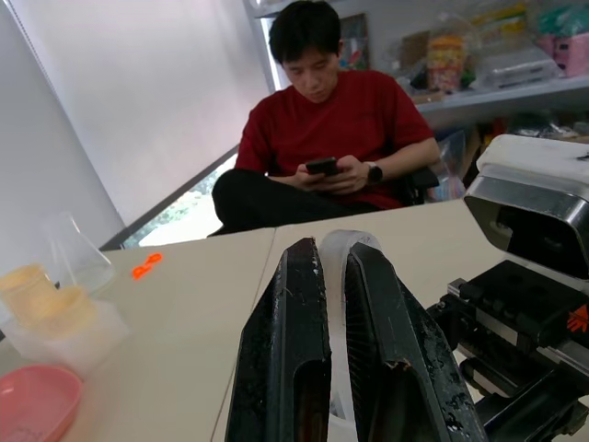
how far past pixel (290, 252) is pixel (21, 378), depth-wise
29.7cm
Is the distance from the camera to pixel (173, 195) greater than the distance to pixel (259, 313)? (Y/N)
Y
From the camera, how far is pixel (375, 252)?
8.8cm
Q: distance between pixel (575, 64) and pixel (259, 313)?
167.7cm
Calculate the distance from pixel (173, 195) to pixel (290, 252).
113.2cm
